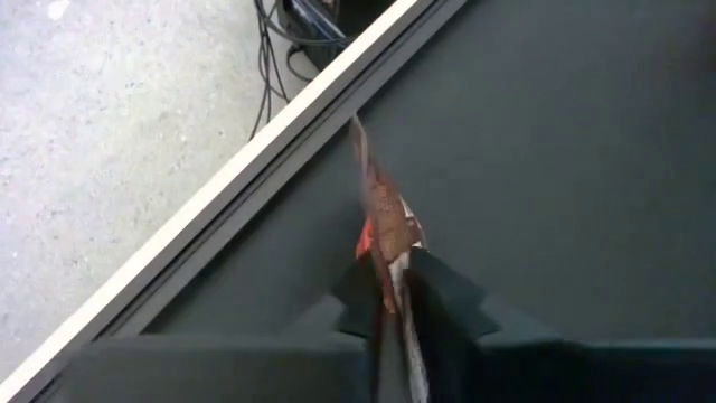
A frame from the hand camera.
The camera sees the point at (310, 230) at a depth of 19 cm.
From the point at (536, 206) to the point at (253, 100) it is 96 cm.
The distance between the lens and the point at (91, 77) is 98 cm.
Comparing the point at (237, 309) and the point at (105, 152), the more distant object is the point at (105, 152).
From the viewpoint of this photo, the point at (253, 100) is 102 cm away.
